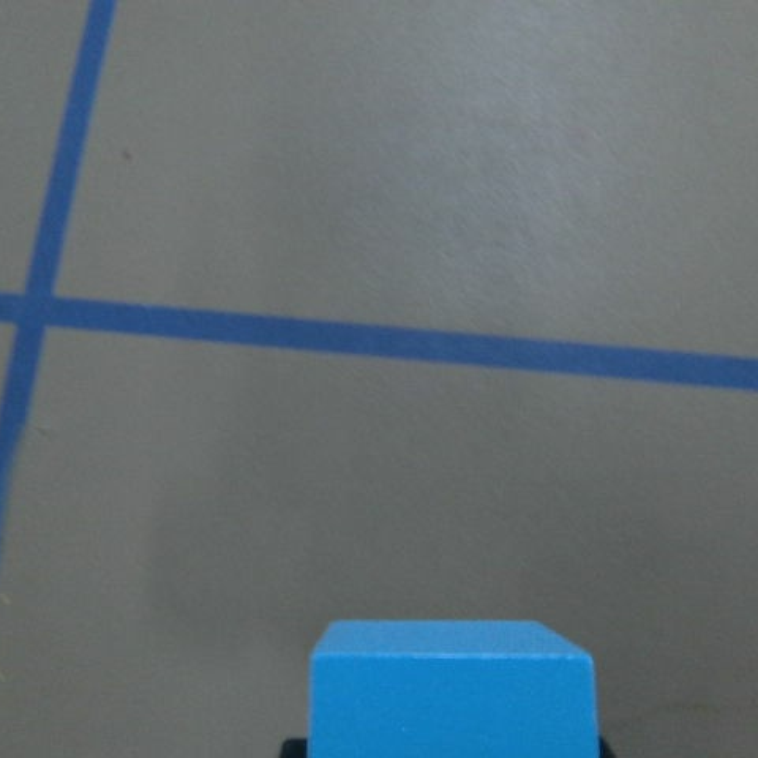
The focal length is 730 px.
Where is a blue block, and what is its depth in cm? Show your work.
Pixel: (401, 687)
Endpoints: (311, 689), (592, 689)
Apparent span = 592 - 311 = 281 px
Actual span ≈ 4.8 cm
Depth = focal length · actual span / apparent span = 730 · 4.8 / 281 = 12.5 cm
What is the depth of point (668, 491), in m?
0.230
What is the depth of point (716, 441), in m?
0.232
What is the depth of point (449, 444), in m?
0.236
